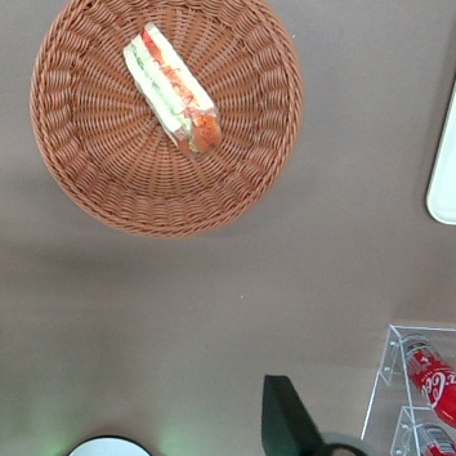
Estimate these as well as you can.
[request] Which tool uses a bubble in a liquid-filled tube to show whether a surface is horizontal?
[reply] A spirit level does this.
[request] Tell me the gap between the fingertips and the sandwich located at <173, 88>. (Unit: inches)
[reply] 14.5 inches
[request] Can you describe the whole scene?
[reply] A wrapped sandwich sits in a woven basket on a plain grey-brown surface. Red-labelled bottles lie in a clear rack at the lower right, and part of a white object shows at the right edge. A dark gripper part and a piece of a white, dark-rimmed object show along the bottom edge.
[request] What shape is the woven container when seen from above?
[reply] It is round.
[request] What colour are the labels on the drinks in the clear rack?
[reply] The labels are red with white lettering.
